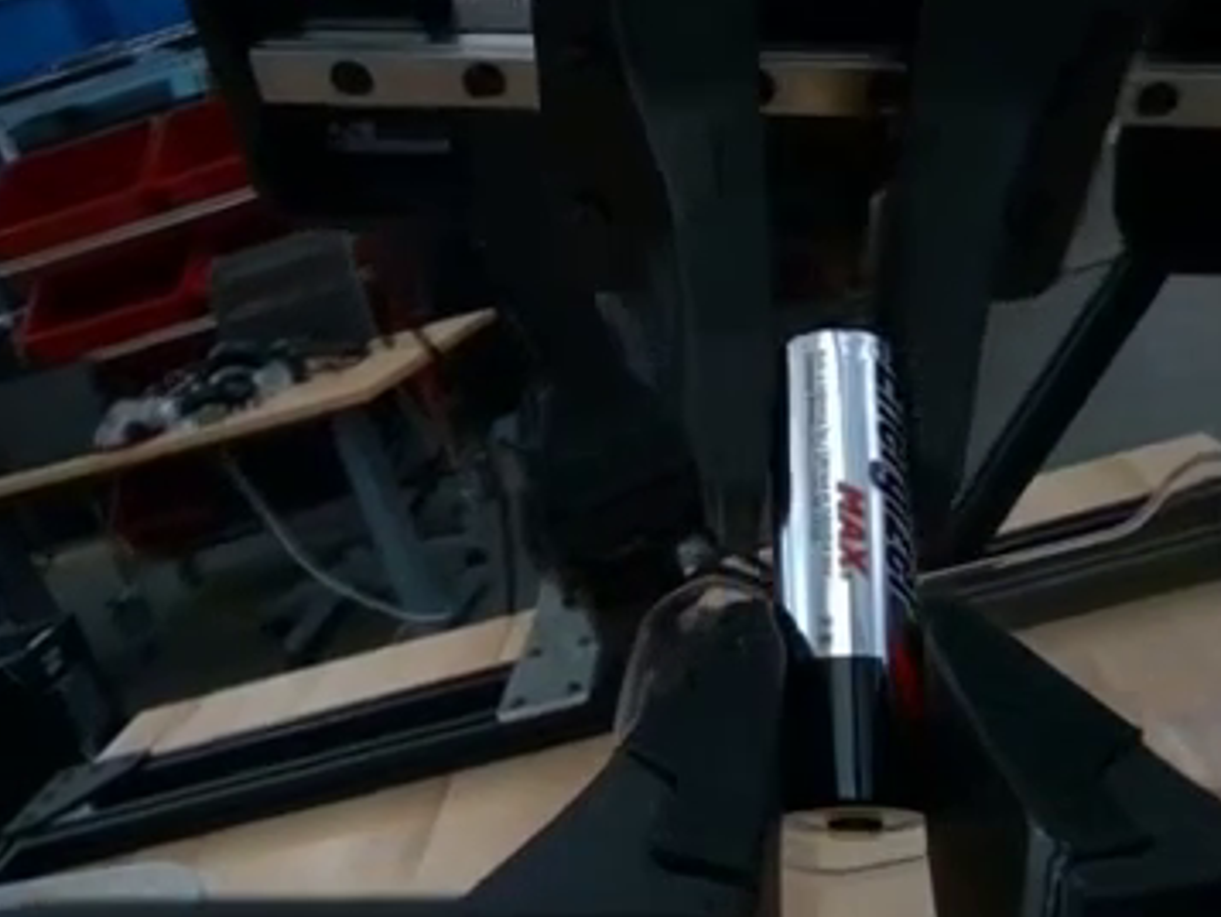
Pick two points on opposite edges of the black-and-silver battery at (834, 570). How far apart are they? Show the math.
Real size ~ 1.3 cm
Edge pixels: (777, 573), (913, 567)
Size in the image = sqrt((913 - 777)**2 + (573 - 567)**2) = 136 px
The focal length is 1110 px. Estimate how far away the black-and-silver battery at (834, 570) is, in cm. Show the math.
Depth = focal length * real size / size in the image = 1110 * 1.3 / 136 = 10.6 cm
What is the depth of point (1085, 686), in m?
0.497
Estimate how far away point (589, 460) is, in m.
0.519
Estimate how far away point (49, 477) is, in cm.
244.3
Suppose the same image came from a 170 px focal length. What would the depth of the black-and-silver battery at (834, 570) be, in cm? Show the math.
Depth = focal length * real size / size in the image = 170 * 1.3 / 136 = 1.6 cm
